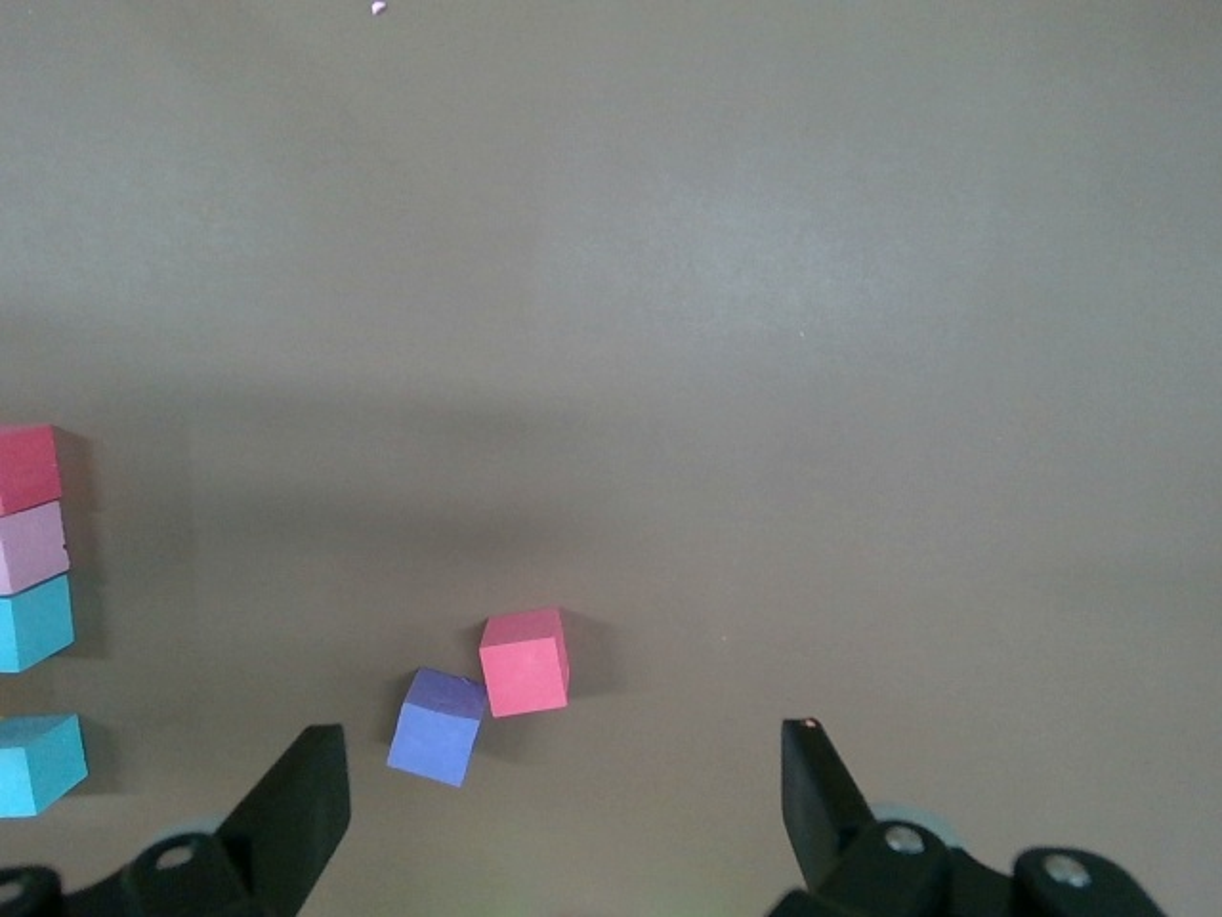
Q: If things can only be pushed rightward in the camera's view, which of the dark pink block at pixel (27, 447) or the blue-purple block at pixel (443, 707) should be pushed to widen the gap between them?
A: The blue-purple block
Q: Which way would a fan aimed from the deep pink block at pixel (524, 658) at the dark pink block at pixel (27, 447) push the air, right or left as seen by the camera?
A: Left
Q: With scissors working up from the picture's bottom, which of the blue-purple block at pixel (443, 707) or the dark pink block at pixel (27, 447) do they reach first?
A: The blue-purple block
Q: If you slide a card upward over the picture from the bottom, which of the deep pink block at pixel (524, 658) or the dark pink block at pixel (27, 447) disappears sooner?
A: The deep pink block
